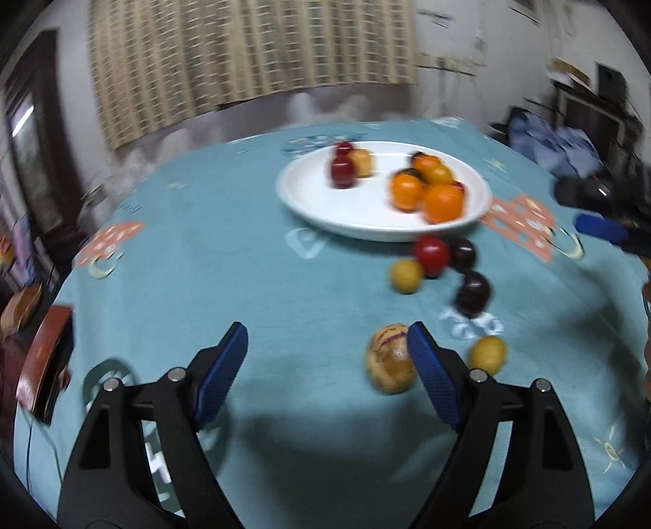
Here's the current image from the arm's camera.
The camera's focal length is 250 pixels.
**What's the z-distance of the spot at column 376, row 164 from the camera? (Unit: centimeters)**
36.0

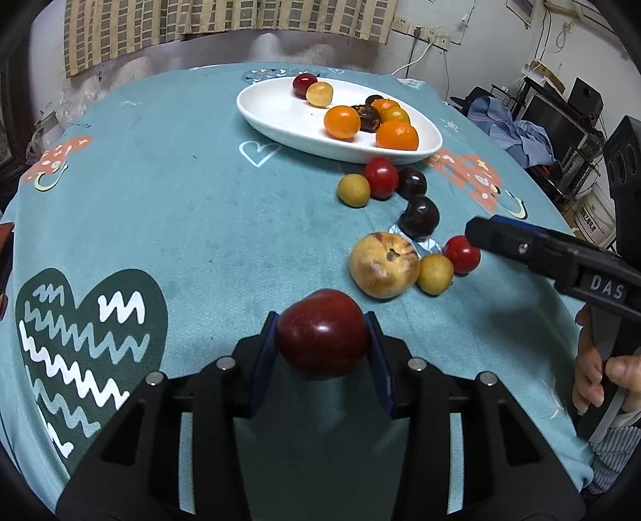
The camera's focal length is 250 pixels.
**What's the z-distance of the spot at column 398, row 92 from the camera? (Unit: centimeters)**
44.3

